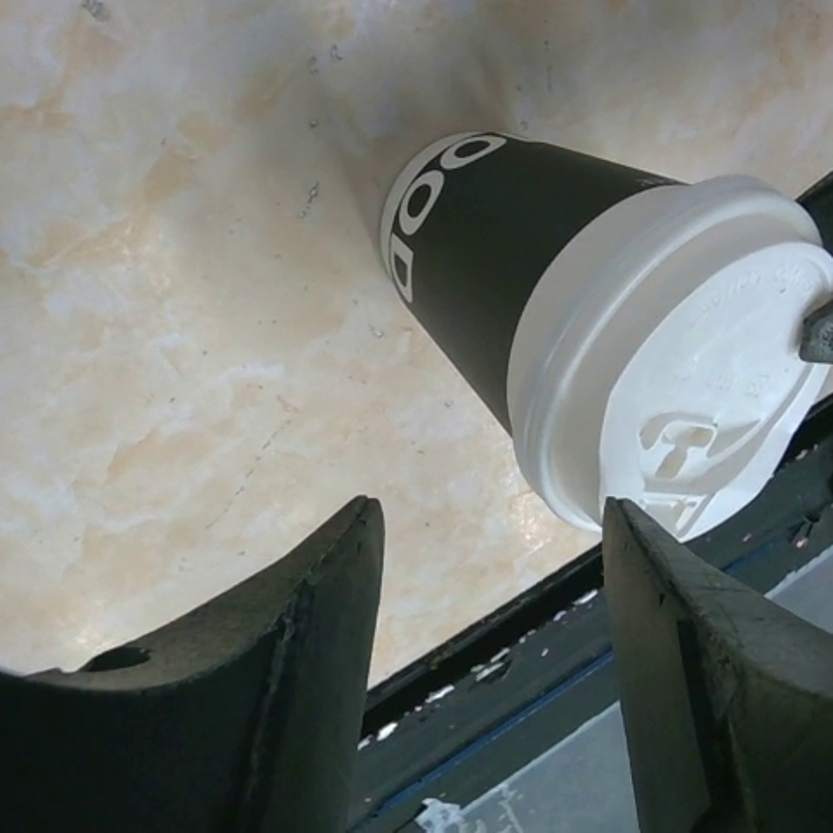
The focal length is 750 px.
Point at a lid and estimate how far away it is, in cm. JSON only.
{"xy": [665, 389], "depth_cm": 15.6}
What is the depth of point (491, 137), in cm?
22.3
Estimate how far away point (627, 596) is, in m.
0.12
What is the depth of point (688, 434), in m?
0.17
